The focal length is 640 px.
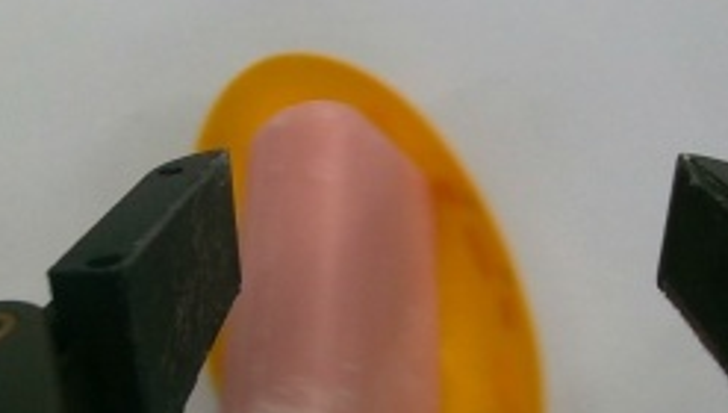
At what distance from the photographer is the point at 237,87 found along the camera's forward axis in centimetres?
16.7

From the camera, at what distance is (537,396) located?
13.8cm

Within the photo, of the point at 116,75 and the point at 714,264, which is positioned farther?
the point at 116,75

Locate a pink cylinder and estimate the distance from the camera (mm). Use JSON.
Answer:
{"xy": [331, 290], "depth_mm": 120}

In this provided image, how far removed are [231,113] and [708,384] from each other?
16.2cm

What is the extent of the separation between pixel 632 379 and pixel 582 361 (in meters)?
0.02

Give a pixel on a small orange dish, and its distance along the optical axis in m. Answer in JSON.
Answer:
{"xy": [478, 343], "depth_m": 0.160}

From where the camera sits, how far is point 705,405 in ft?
0.61

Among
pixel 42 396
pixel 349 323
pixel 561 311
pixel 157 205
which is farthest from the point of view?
pixel 561 311

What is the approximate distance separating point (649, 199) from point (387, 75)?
0.10 m

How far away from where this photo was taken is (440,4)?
0.24m

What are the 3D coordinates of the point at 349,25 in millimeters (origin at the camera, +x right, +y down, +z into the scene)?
(-5, -65, 231)

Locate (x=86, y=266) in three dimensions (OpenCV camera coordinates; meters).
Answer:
(-0.031, 0.007, 0.074)

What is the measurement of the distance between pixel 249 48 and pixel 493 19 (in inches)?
3.52

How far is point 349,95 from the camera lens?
167 mm

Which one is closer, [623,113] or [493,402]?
[493,402]

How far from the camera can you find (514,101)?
0.730 ft

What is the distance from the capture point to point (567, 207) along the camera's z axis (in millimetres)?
209

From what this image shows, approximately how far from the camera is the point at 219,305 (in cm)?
10.0
